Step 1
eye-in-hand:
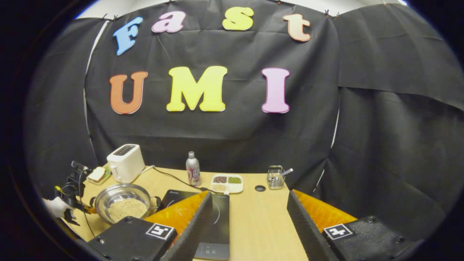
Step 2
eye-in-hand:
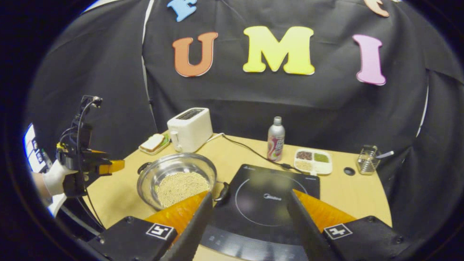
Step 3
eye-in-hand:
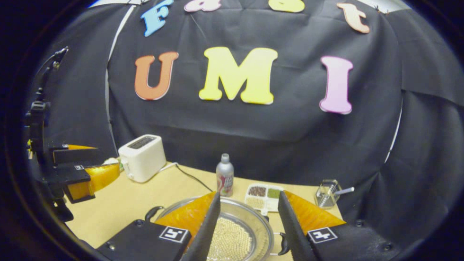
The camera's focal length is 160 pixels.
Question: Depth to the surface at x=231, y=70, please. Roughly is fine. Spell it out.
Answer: Sixty-six centimetres

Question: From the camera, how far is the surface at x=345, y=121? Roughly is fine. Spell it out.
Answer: Fifty-five centimetres

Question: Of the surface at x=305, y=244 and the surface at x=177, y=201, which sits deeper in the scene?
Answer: The surface at x=177, y=201

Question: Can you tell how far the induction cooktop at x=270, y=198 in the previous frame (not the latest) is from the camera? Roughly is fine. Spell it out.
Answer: Thirty-six centimetres

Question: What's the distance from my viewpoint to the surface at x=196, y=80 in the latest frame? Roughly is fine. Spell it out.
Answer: Seventy centimetres

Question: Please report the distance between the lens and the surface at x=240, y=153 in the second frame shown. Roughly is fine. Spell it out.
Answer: Sixty-seven centimetres

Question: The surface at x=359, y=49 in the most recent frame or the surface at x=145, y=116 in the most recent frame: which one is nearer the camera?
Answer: The surface at x=359, y=49 in the most recent frame

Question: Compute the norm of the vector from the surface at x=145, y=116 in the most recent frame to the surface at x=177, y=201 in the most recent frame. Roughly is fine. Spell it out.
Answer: Sixty-one centimetres

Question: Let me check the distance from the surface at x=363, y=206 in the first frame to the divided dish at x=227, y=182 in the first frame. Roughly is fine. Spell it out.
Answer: Seventy-two centimetres

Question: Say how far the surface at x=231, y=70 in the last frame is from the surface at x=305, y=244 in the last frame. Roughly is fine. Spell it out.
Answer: Seventy-two centimetres

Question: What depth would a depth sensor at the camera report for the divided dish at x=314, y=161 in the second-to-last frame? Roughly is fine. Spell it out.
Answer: Fifty-three centimetres

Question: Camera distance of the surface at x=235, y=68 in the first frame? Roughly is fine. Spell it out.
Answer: Eighty-one centimetres

